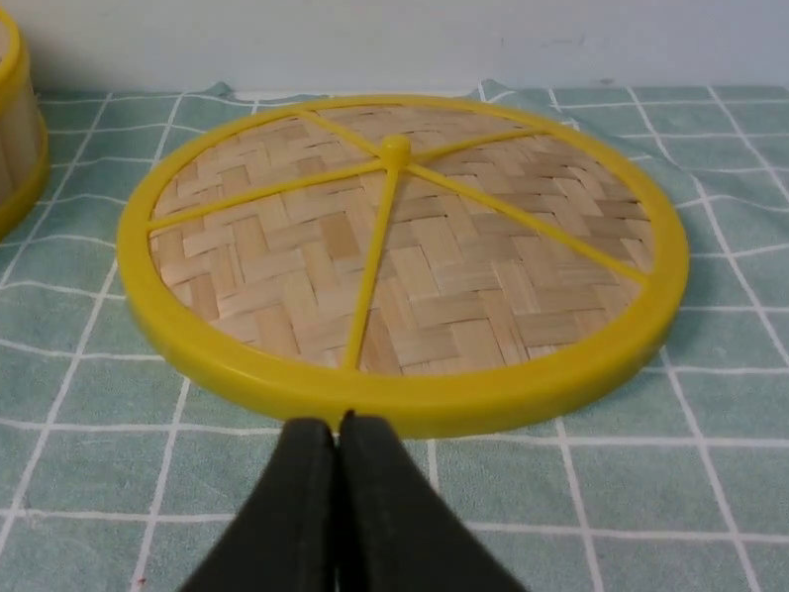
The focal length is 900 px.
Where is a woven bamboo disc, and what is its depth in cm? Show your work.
Position in the image: (403, 256)
Edge pixels: (122, 266), (687, 266)
Apparent size = 687 - 122 = 565 px
Physical size: about 24.0 cm
Depth = focal length * physical size / apparent size = 900 * 24.0 / 565 = 38.2 cm
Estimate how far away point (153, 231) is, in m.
0.415
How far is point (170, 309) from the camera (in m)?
0.365
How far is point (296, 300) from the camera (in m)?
0.362
